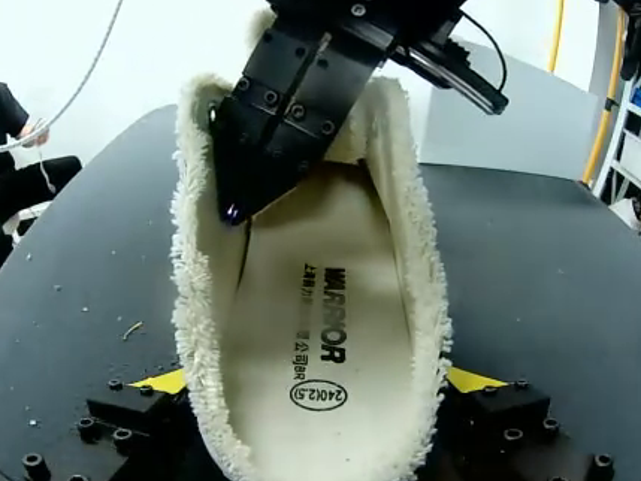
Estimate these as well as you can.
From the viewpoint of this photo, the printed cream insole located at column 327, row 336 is 0.11m away.
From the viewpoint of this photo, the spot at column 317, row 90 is 0.10m away.
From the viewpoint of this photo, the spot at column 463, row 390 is 0.07m away.
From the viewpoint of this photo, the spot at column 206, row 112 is 0.11m away.
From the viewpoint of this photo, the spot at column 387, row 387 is 0.09m away.
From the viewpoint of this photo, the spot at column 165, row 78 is 1.01m away.
